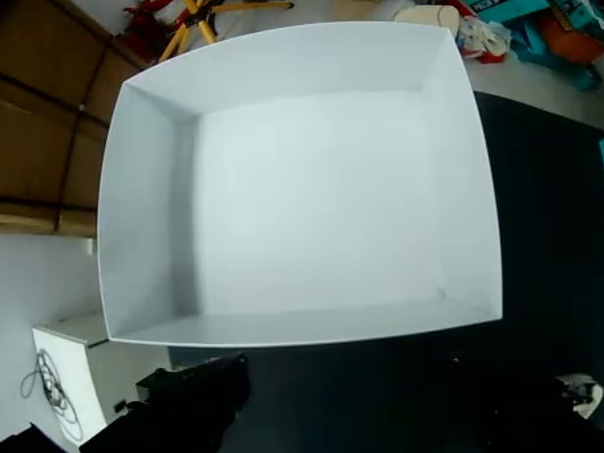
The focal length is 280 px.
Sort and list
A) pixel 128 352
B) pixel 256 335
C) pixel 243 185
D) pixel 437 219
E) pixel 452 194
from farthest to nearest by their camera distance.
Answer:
pixel 128 352 → pixel 243 185 → pixel 437 219 → pixel 452 194 → pixel 256 335

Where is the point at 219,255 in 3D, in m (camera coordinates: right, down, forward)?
(-0.111, 0.036, 0.363)

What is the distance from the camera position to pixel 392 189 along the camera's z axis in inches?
13.35

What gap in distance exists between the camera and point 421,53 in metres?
0.26

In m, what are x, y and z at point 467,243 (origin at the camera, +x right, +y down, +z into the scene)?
(0.161, 0.014, 0.240)

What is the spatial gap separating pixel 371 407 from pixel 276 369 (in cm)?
13.8

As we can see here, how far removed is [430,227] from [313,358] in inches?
8.84

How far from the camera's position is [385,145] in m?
0.35

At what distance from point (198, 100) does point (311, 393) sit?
42.8 cm

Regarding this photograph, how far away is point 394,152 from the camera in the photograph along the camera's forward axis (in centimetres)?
34.4

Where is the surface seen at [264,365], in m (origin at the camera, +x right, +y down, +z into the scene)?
(-0.055, 0.182, 0.339)

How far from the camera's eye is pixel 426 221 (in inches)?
12.95

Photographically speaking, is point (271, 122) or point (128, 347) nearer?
point (271, 122)

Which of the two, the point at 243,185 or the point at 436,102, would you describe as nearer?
the point at 436,102

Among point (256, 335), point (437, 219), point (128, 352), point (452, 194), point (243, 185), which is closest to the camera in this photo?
point (256, 335)

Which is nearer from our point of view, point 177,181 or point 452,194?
point 452,194

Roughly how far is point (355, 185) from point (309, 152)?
74 mm

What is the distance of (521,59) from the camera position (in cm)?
106.0

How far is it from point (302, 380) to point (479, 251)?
270 mm

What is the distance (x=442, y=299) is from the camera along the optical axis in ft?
0.96

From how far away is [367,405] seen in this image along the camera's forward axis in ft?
1.02

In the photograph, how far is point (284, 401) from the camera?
33.0 cm

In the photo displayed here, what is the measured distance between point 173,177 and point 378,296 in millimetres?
337
